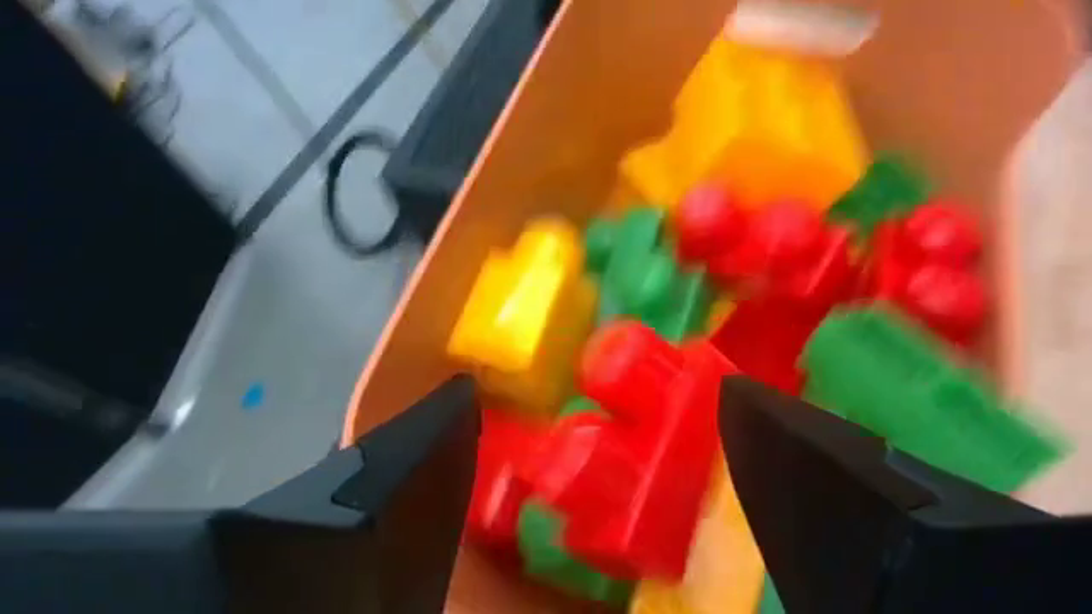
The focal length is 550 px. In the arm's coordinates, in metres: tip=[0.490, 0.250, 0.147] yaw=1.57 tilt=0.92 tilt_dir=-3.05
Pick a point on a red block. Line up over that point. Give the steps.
Red block: pixel (657, 452)
Going straight down, the gripper lands at: (612, 486)
Error right in the picture ≈ 0.013 m
Error up in the picture ≈ 0.008 m
Picture right, in the arm's axes = (cos(yaw), sin(yaw)) = (cos(1.57), sin(1.57)) = (0.001, 1.000)
Picture up, in the arm's axes = (-sin(yaw), cos(yaw)) = (-1.000, 0.001)
Move = error right × picture right + error up × picture up = 0.013 × (0.001, 1.000) + 0.008 × (-1.000, 0.001) = (-0.008, 0.013) m
Goal = tip + move = (0.490, 0.250) + (-0.008, 0.013) = (0.482, 0.263) m
Length of the move = √((-0.008)² + 0.013²) = 0.015 m
Lined up already (within 0.02 m)? 0.015 < 0.02, so yes
